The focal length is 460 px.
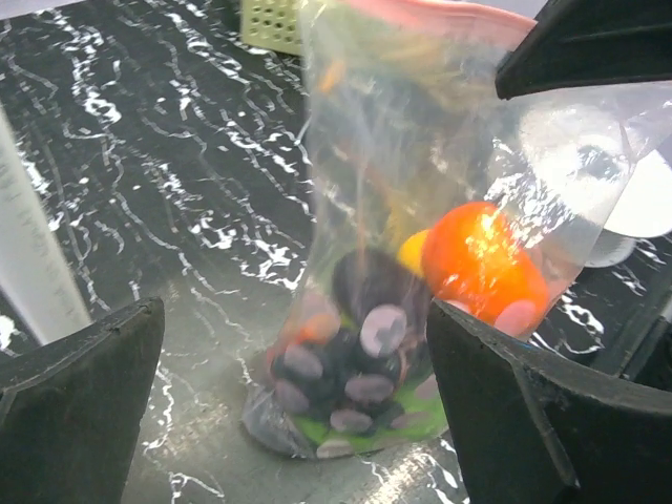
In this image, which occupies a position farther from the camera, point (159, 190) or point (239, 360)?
point (159, 190)

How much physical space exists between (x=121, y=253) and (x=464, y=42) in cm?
31.7

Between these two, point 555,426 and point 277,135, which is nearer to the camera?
point 555,426

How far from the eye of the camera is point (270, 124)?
0.52 metres

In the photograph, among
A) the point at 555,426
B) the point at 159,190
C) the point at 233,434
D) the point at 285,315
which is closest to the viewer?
the point at 555,426

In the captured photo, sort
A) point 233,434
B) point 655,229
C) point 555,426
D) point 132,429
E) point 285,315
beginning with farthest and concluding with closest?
point 655,229
point 285,315
point 233,434
point 132,429
point 555,426

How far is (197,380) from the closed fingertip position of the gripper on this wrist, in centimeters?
24.0

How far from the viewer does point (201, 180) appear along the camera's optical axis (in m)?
0.45

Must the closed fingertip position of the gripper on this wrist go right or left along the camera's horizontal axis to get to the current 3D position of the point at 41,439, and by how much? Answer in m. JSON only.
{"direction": "left", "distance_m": 0.038}

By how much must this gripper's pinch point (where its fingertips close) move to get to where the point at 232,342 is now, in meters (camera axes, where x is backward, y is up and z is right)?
(-0.228, -0.057, -0.073)

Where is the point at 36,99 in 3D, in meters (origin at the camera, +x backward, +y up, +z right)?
(-0.448, 0.160, -0.313)

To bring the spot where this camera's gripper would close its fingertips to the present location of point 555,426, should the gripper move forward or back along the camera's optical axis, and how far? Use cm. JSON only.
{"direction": "back", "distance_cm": 7.1}

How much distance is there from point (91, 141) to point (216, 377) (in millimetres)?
274

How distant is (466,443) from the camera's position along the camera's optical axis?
11.7cm

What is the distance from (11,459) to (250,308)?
0.33 metres

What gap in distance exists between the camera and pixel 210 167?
46.5 cm

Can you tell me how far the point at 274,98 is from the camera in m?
0.54

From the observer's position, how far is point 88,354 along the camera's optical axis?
0.09 meters

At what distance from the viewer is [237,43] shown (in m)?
0.58

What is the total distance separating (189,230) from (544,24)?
321 mm

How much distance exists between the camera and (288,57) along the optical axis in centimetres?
59.0

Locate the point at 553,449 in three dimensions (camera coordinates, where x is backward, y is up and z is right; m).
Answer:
(-0.078, -0.033, 0.036)

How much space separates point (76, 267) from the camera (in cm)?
37.1

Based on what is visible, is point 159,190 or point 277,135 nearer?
point 159,190

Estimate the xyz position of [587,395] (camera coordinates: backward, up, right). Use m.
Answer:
(-0.075, -0.023, 0.040)

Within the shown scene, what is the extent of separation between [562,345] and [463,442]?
0.40m

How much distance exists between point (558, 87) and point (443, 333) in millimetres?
162
